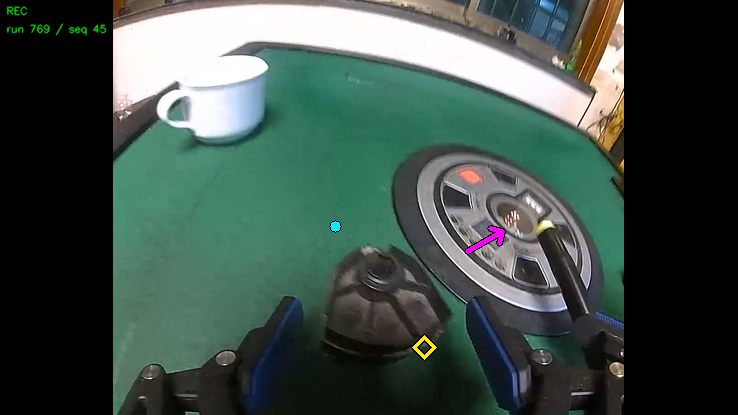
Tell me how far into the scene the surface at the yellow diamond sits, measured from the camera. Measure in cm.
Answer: 13.8
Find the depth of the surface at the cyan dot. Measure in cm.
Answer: 19.2
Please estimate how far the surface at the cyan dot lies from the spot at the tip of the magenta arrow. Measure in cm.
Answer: 13.7
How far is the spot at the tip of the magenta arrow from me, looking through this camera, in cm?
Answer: 21.8
